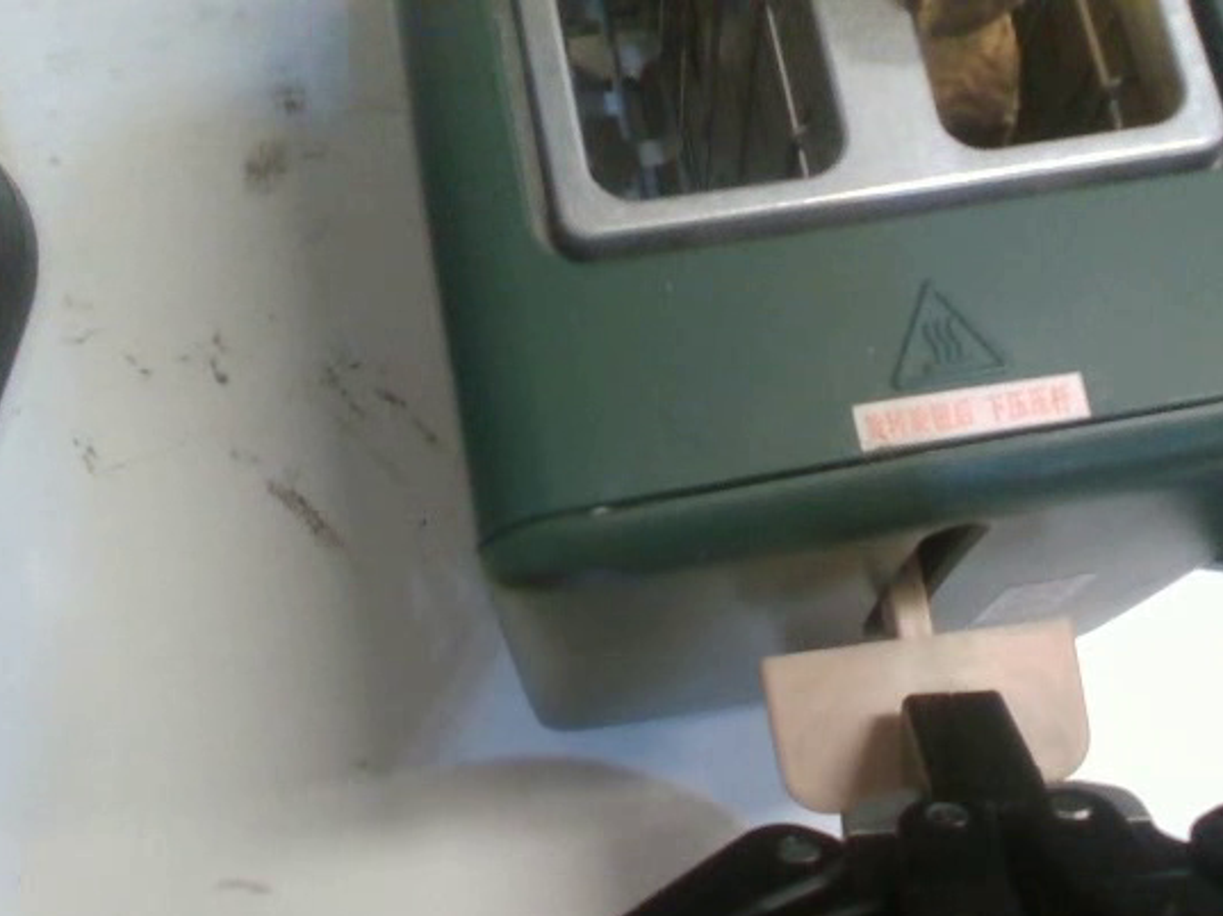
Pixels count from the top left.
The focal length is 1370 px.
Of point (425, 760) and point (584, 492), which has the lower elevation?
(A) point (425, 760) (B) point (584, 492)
A
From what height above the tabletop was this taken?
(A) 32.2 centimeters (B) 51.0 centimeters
A
